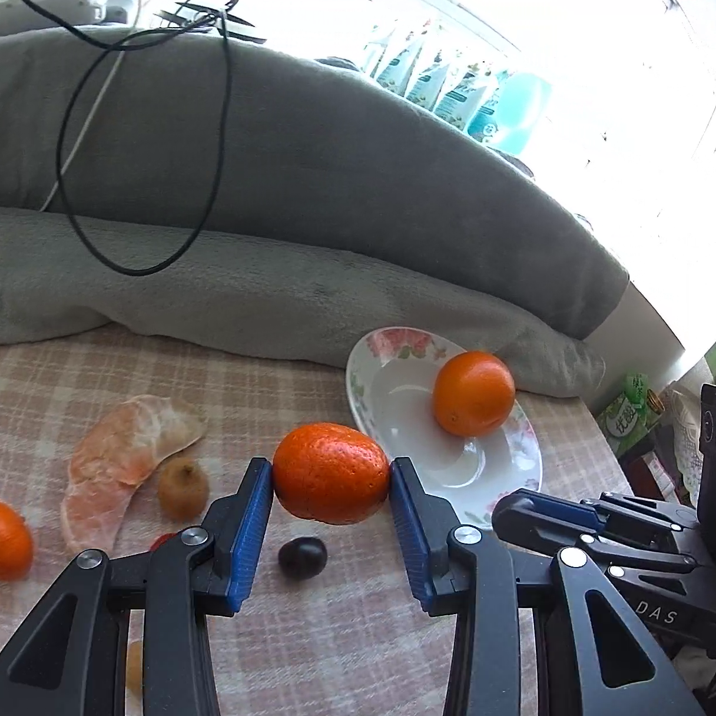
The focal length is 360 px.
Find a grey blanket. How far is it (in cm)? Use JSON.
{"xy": [332, 161], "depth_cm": 21.2}
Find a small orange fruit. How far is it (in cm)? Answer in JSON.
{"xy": [330, 470], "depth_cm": 10.6}
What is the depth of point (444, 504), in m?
0.091
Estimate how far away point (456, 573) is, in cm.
6.9
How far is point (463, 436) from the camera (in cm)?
25.9
